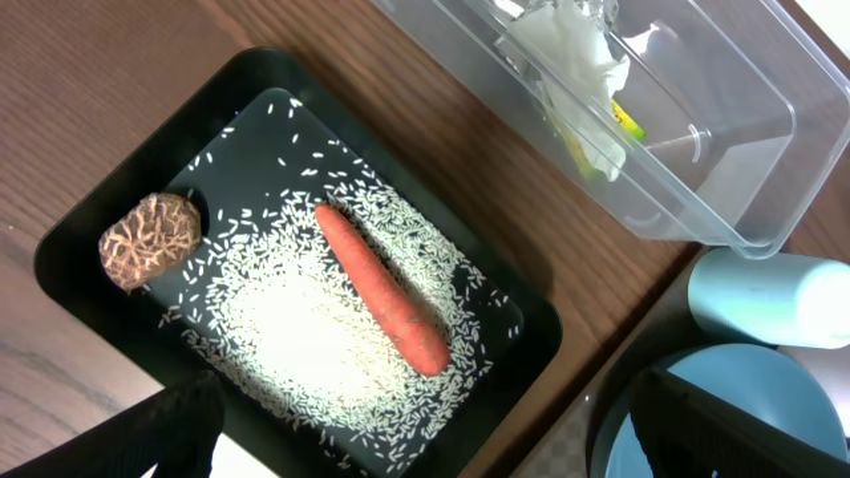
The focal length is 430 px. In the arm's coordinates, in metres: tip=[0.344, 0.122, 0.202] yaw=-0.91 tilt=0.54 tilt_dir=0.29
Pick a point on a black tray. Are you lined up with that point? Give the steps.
Black tray: at (122, 316)
Going straight down, the gripper lands at: (364, 302)
Error right in the picture: about -0.147 m
Error up in the picture: about -0.008 m
Picture right, in the arm's axes = (cos(yaw), sin(yaw)) = (cos(-0.91), sin(-0.91)) = (0.614, -0.790)
Picture up, in the arm's axes = (-sin(yaw), cos(yaw)) = (0.790, 0.614)
Move = error right * picture right + error up * picture up = -0.147 * (0.614, -0.790) + (-0.008) * (0.790, 0.614) = (-0.097, 0.111) m
New position = tip + move = (0.344, 0.122) + (-0.097, 0.111) = (0.247, 0.233) m
Length of the move = sqrt((-0.097)^2 + 0.111^2) = 0.147 m
Lined up (within 0.02 m)? 0.147 >= 0.02, so no
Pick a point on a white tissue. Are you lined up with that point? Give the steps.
White tissue: at (559, 35)
Going straight down, the gripper lands at: (364, 302)
Error right in the picture: about 0.125 m
Error up in the picture: about 0.179 m
Picture right, in the arm's axes = (cos(yaw), sin(yaw)) = (cos(-0.91), sin(-0.91)) = (0.614, -0.790)
Picture up, in the arm's axes = (-sin(yaw), cos(yaw)) = (0.790, 0.614)
Move = error right * picture right + error up * picture up = 0.125 * (0.614, -0.790) + 0.179 * (0.790, 0.614) = (0.218, 0.011) m
New position = tip + move = (0.344, 0.122) + (0.218, 0.011) = (0.562, 0.133) m
Length of the move = sqrt(0.218^2 + 0.011^2) = 0.218 m
Lined up (within 0.02 m)? 0.218 >= 0.02, so no
